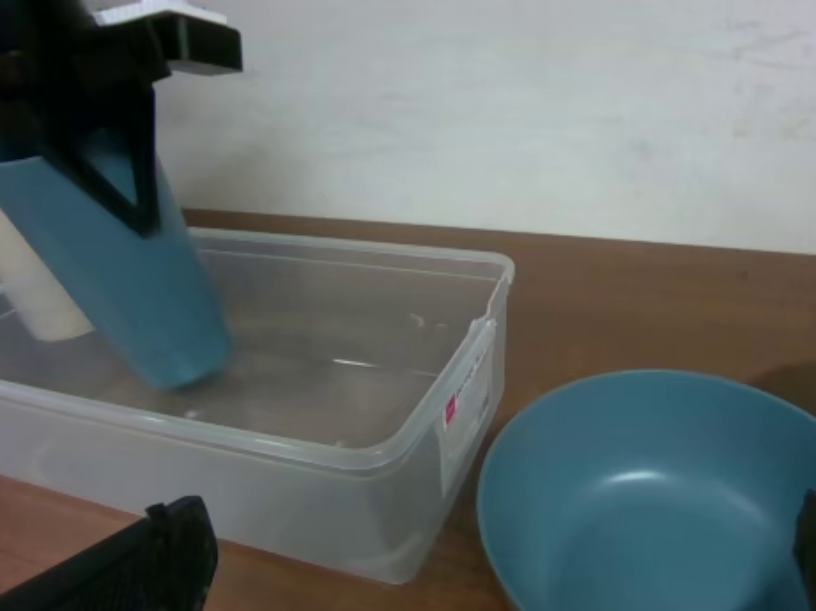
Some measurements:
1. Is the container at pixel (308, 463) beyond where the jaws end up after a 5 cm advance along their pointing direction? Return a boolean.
true
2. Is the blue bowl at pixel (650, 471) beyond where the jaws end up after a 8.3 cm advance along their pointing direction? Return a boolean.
true
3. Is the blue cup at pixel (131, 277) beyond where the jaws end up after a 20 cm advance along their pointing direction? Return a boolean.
true
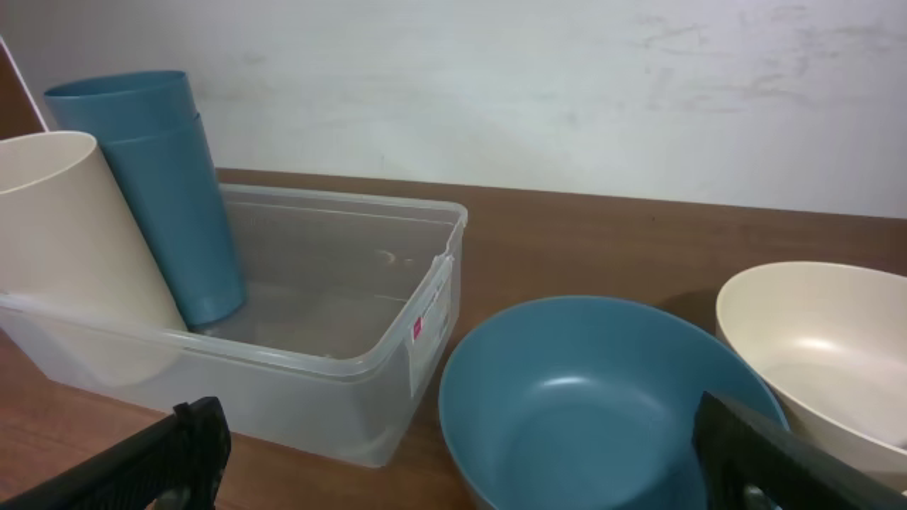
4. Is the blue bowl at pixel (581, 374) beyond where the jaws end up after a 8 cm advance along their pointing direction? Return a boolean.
true
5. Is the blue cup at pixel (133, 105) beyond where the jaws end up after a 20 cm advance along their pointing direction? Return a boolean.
true
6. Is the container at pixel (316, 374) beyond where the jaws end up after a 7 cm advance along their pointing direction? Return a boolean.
true
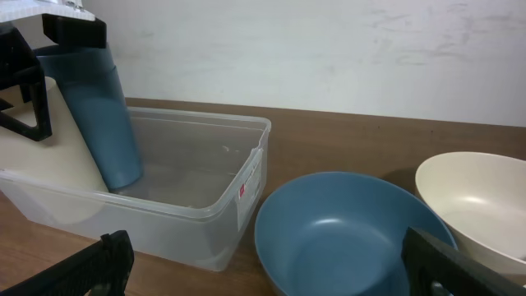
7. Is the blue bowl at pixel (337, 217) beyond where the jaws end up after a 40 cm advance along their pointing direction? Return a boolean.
false
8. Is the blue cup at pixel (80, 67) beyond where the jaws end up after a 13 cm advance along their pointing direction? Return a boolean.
true
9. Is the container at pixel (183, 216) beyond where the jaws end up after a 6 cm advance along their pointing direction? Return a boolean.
true
